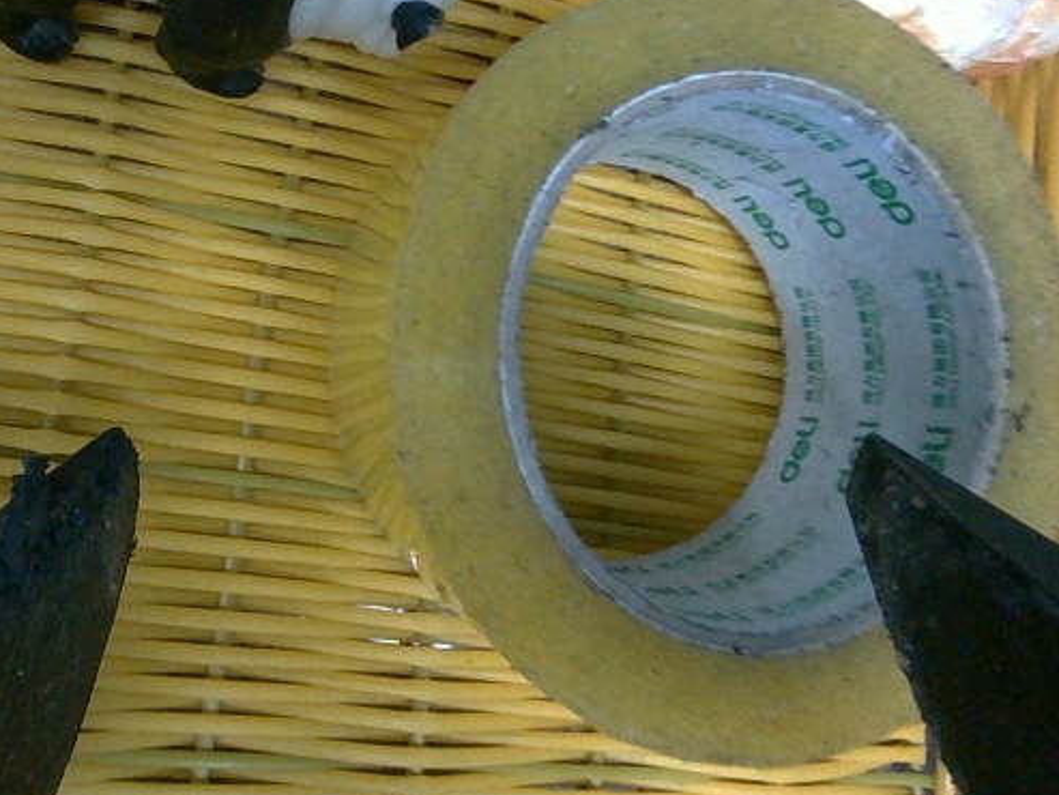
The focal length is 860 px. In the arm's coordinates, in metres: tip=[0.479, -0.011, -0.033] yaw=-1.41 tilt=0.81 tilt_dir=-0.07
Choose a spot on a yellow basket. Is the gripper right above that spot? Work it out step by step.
Yellow basket: pixel (56, 252)
Going straight down, the gripper lands at: (481, 466)
Error right in the image ≈ -0.059 m
Error up in the image ≈ 0.036 m
Image right, in the arm's axes = (cos(yaw), sin(yaw)) = (cos(-1.41), sin(-1.41)) = (0.160, -0.987)
Image up, in the arm's axes = (-sin(yaw), cos(yaw)) = (0.987, 0.160)
Move = error right × image right + error up × image up = -0.059 × (0.160, -0.987) + 0.036 × (0.987, 0.160) = (0.026, 0.064) m
New position = tip + move = (0.479, -0.011) + (0.026, 0.064) = (0.505, 0.053) m
Length of the move = √(0.026² + 0.064²) = 0.069 m
Lined up (within 0.02 m)? 0.069 ≥ 0.02, so no
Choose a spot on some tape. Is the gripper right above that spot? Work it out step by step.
Tape: pixel (873, 181)
Going straight down, the gripper lands at: (481, 466)
Error right in the image ≈ 0.066 m
Error up in the image ≈ 0.046 m
Image right, in the arm's axes = (cos(yaw), sin(yaw)) = (cos(-1.41), sin(-1.41)) = (0.160, -0.987)
Image up, in the arm's axes = (-sin(yaw), cos(yaw)) = (0.987, 0.160)
Move = error right × image right + error up × image up = 0.066 × (0.160, -0.987) + 0.046 × (0.987, 0.160) = (0.056, -0.058) m
New position = tip + move = (0.479, -0.011) + (0.056, -0.058) = (0.535, -0.069) m
Length of the move = √(0.056² + (-0.058)²) = 0.081 m
Lined up (within 0.02 m)? 0.081 ≥ 0.02, so no
